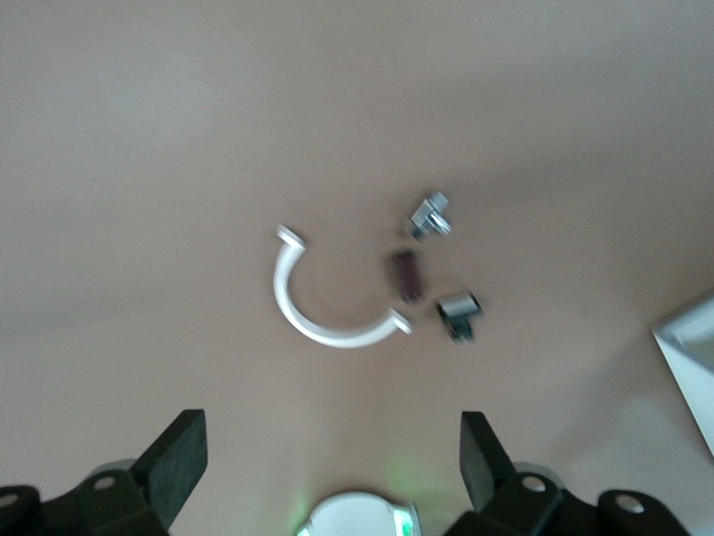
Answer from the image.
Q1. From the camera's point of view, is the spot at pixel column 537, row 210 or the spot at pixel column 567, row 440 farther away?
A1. That's the spot at pixel column 567, row 440.

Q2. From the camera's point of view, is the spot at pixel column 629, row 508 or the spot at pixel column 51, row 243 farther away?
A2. That's the spot at pixel column 51, row 243.

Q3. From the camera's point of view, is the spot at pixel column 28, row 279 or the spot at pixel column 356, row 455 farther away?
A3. That's the spot at pixel column 356, row 455.

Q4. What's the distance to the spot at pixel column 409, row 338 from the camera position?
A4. It's about 58.2 cm away.

